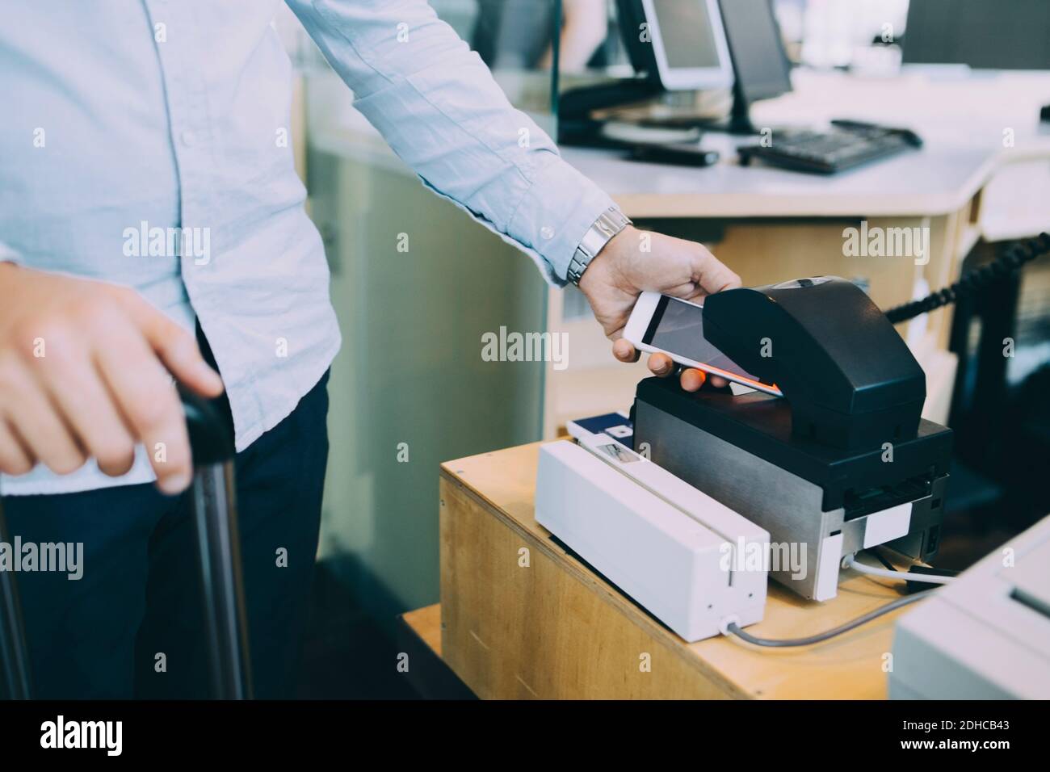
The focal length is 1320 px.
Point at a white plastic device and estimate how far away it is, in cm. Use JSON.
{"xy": [653, 534], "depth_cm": 78.6}
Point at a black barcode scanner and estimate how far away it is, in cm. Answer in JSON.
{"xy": [812, 430], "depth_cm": 81.1}
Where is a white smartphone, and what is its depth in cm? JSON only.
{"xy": [682, 338], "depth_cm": 93.6}
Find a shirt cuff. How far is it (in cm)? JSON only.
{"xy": [557, 216], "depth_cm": 100.3}
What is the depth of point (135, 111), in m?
0.836
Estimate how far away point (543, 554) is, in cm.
89.1
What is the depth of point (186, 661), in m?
1.000
